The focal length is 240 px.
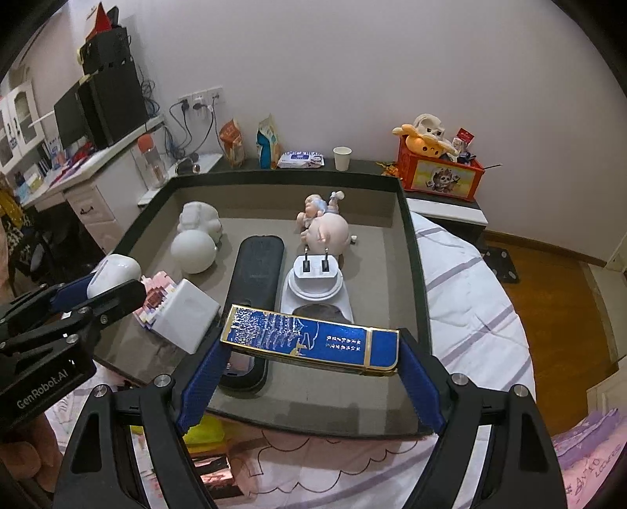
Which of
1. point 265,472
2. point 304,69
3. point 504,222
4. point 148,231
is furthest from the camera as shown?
point 504,222

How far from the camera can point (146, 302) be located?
0.601 feet

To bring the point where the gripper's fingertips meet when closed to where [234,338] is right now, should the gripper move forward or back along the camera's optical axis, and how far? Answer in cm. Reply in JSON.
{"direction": "back", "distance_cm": 3.0}

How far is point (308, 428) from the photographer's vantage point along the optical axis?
14.2 centimetres

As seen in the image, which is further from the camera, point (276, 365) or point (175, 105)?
point (175, 105)

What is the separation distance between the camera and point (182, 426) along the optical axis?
2.13 inches

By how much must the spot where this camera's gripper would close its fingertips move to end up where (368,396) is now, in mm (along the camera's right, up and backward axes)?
(42, -56, -26)

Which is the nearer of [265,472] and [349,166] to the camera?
[265,472]

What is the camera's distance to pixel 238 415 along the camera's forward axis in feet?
0.486

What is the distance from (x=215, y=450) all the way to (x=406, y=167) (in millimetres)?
954

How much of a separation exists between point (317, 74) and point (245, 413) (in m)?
1.068

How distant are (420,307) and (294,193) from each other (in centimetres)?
18.4

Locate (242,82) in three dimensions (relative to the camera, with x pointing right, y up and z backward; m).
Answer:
(-0.288, 0.800, -0.780)

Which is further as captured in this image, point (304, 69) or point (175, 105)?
point (175, 105)

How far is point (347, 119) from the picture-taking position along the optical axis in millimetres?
883

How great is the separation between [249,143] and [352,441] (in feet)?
3.873

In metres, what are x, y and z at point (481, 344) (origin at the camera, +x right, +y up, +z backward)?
(0.152, -0.068, -0.168)

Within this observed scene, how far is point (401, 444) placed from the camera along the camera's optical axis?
0.425ft

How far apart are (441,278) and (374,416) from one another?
14.5 centimetres

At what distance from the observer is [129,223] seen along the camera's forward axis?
84.4 cm

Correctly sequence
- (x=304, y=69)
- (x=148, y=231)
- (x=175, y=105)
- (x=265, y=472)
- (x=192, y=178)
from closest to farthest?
1. (x=265, y=472)
2. (x=148, y=231)
3. (x=192, y=178)
4. (x=304, y=69)
5. (x=175, y=105)

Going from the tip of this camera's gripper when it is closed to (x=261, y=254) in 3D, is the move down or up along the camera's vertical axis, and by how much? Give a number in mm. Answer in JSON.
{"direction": "up", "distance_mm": 50}

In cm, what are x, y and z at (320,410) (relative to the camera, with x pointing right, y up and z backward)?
(0.8, -10.1, -15.0)

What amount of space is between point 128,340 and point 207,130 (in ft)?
3.654

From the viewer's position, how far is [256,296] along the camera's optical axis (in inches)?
7.67

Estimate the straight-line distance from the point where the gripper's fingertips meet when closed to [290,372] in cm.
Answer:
6.0

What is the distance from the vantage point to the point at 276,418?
14.7 centimetres
